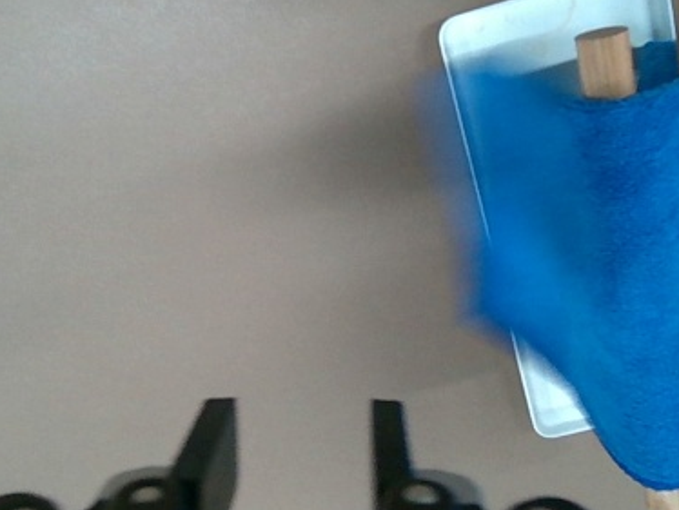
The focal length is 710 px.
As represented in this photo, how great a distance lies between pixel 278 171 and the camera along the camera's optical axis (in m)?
0.358

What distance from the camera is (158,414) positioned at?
0.416 metres

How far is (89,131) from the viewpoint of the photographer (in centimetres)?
35.3

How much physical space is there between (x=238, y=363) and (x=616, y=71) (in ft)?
0.880

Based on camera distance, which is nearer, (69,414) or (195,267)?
(195,267)

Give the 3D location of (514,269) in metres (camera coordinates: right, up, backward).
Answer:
(0.080, -0.006, -0.321)

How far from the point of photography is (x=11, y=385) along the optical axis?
41.1 cm

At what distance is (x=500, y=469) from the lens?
425mm

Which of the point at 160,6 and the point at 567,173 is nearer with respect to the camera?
the point at 567,173

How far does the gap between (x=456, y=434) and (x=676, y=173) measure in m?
0.240

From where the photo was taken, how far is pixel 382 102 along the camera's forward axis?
34.4 centimetres

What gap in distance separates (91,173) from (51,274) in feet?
0.210

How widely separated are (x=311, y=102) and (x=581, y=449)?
25.5 cm

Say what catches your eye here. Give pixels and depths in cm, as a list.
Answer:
- white tray (540, 33): 32.3 cm
- bright blue towel (649, 249): 22.6 cm

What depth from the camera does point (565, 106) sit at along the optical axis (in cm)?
22.0

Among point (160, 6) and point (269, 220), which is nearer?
point (160, 6)

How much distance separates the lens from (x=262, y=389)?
1.338 ft

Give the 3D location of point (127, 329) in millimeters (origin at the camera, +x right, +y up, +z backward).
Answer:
(-117, -41, -395)
